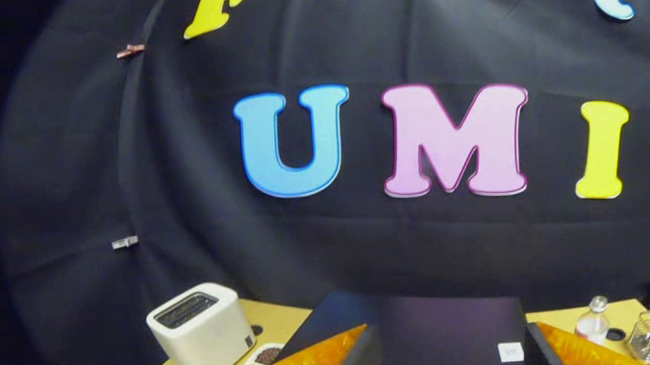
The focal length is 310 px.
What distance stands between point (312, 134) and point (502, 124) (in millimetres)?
450

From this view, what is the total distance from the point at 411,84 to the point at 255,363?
2.486 ft

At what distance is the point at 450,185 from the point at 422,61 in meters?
0.338

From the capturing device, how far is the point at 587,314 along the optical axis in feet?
1.148

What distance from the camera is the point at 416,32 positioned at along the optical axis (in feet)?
2.110

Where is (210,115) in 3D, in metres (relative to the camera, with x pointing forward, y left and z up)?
(0.866, 0.352, 0.217)

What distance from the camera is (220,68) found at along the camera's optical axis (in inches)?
33.10

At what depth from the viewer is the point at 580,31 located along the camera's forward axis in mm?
508

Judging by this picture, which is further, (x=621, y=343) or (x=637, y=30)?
(x=637, y=30)

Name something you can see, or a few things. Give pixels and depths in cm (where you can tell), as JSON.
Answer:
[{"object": "small clear bottle", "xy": [591, 320]}, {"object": "white toaster-like box", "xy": [199, 329], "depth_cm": 49.2}]

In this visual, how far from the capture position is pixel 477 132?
24.79 inches

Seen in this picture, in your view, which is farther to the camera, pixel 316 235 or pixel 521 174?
pixel 316 235

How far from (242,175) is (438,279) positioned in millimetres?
604

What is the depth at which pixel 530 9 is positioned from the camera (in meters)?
0.545

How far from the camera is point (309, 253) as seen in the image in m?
0.814

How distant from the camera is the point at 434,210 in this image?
69.3 centimetres

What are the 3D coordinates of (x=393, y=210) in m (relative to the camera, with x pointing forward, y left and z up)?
(0.725, -0.160, -0.076)
